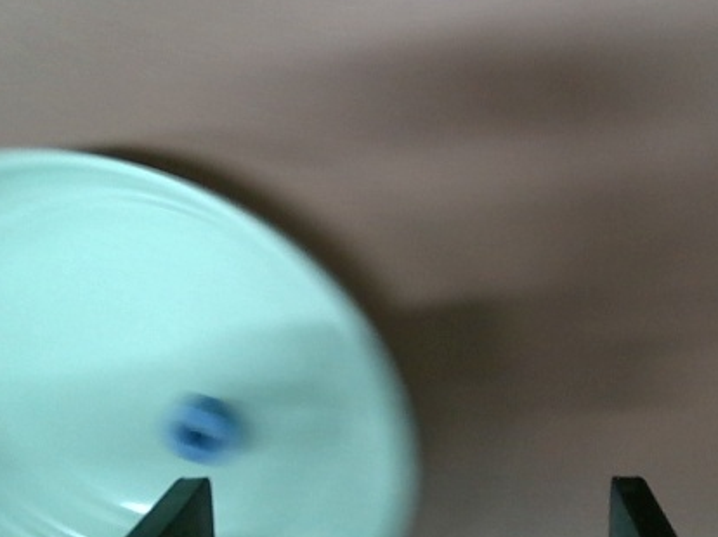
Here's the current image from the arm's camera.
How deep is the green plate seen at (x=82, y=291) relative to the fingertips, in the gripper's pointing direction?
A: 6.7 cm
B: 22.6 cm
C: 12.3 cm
A
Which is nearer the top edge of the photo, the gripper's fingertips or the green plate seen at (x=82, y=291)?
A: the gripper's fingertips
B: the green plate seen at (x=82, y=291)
B
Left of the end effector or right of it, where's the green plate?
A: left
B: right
A
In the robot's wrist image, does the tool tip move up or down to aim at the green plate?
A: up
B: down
A
